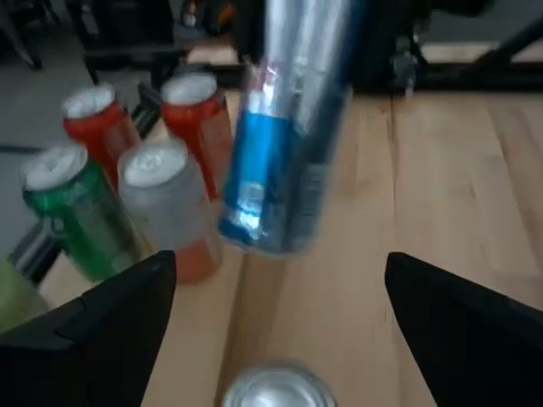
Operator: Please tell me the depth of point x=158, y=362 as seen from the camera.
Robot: 282 mm
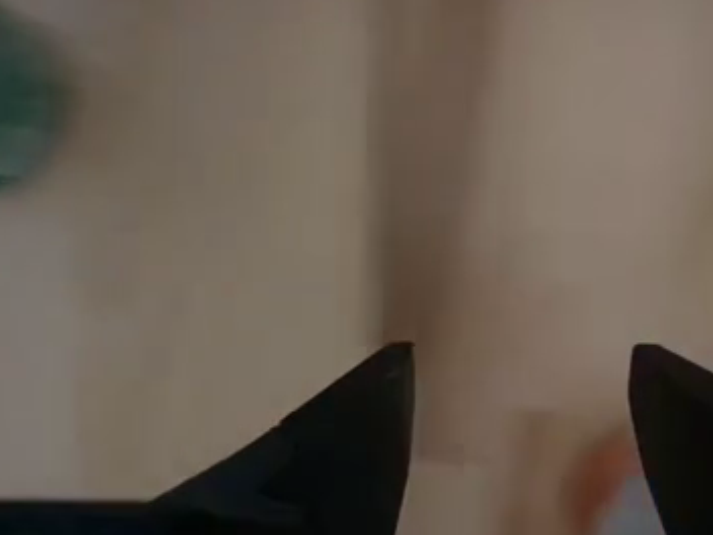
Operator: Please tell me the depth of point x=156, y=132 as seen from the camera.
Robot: 227 mm
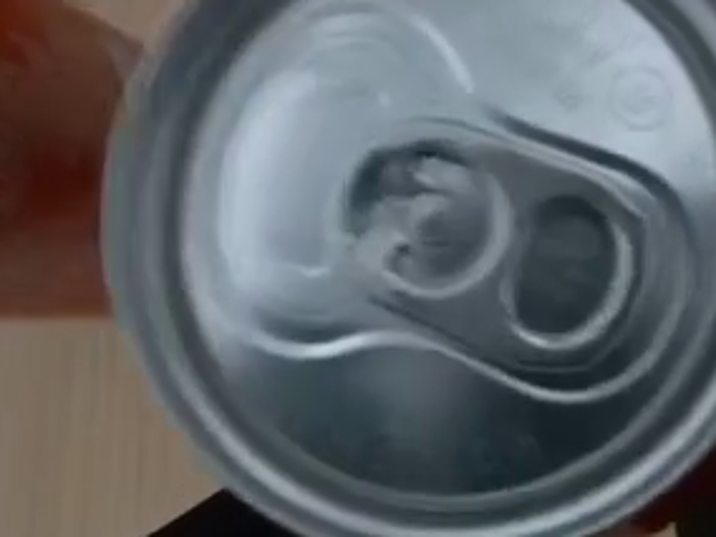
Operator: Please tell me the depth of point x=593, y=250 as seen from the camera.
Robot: 73 mm
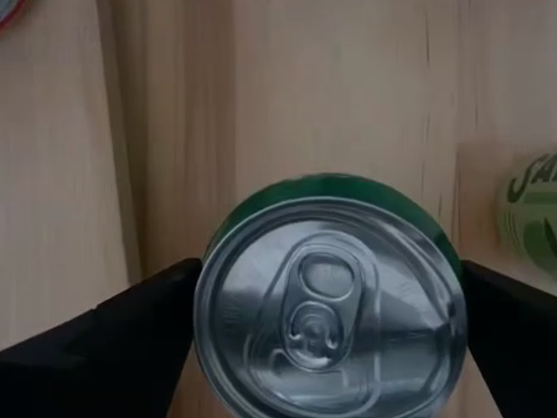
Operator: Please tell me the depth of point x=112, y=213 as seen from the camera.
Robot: 167 mm
